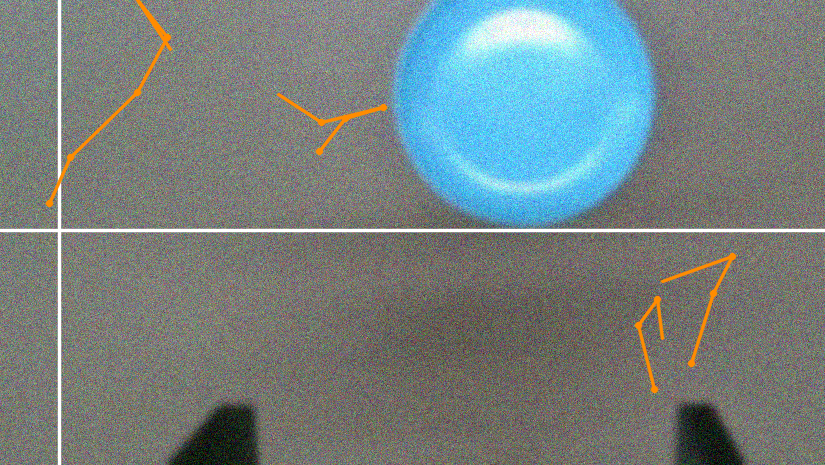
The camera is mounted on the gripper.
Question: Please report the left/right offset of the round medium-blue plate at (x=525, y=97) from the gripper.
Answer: Right by 0.019 metres

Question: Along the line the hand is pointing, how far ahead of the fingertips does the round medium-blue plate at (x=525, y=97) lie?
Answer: About 0.405 metres

